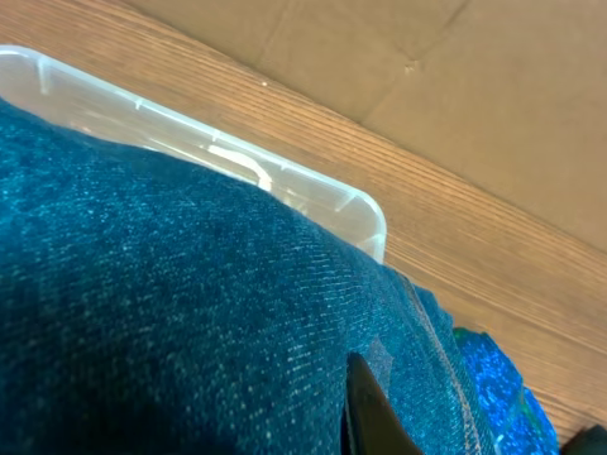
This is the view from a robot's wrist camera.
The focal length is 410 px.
1. the depth at point <558, 300> (mm)?
568
2. Guess how far point <436, 288> is from the lens. Measure in mm.
483
3. what depth is point <415, 201> at
Measure in mm.
522
4. what is distance of point <343, 78> to the camera
Measure in mm.
475
